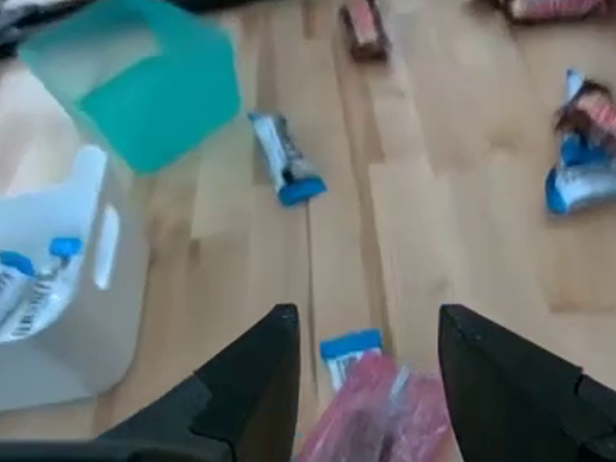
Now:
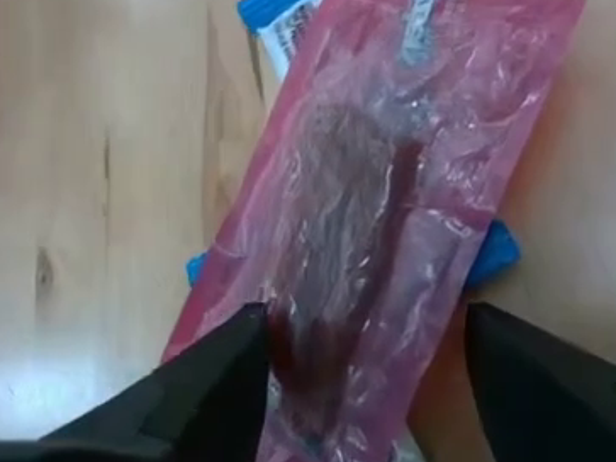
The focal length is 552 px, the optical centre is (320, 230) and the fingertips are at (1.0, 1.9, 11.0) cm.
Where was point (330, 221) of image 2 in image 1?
out of view
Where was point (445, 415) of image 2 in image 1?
out of view
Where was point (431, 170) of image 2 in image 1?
[397, 450]
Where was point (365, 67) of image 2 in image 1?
[374, 398]
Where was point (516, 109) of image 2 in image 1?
[433, 433]
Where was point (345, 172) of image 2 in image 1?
[359, 443]
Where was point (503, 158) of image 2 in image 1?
[426, 451]
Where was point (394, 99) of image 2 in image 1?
[385, 416]
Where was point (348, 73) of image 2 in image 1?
[366, 399]
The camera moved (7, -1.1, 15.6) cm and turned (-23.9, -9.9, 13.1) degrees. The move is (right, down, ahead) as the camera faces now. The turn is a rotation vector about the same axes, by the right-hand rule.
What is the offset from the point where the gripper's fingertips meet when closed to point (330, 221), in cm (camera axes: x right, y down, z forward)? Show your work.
Same point in image 1: out of view, so can't triangulate
Estimated depth ≈ 11.3 cm
Right of the camera = (x - centre x) × depth / focal length = (330 - 320) × 11.3 / 552 = 0.2 cm
Down from the camera = (y - centre y) × depth / focal length = (221 - 230) × 11.3 / 552 = -0.2 cm
From the fingertips = (right, down, depth) - fingertips = (0.2, -0.2, 11.3) - (1.0, 1.9, 11.0) = (-0.8, -2.1, 0.3) cm
Would closing now pinch that exact spot? no
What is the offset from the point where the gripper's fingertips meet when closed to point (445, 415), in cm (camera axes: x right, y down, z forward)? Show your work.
Same point in image 1: out of view, so can't triangulate
Estimated depth ≈ 10.9 cm
Right of the camera = (x - centre x) × depth / focal length = (445 - 320) × 10.9 / 552 = 2.5 cm
Down from the camera = (y - centre y) × depth / focal length = (415 - 230) × 10.9 / 552 = 3.7 cm
From the fingertips = (right, down, depth) - fingertips = (2.5, 3.7, 10.9) - (1.0, 1.9, 11.0) = (1.5, 1.8, -0.1) cm
Would closing now pinch that exact spot? maybe
